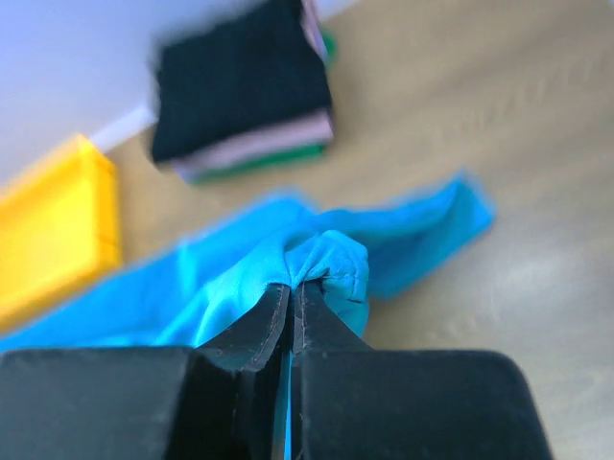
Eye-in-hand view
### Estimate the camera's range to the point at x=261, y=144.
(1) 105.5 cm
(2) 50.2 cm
2

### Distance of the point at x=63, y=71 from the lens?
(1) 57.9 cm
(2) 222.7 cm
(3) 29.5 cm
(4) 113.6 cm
1

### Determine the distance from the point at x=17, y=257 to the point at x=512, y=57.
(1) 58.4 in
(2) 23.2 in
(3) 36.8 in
3

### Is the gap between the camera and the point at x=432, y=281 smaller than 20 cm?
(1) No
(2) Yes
1

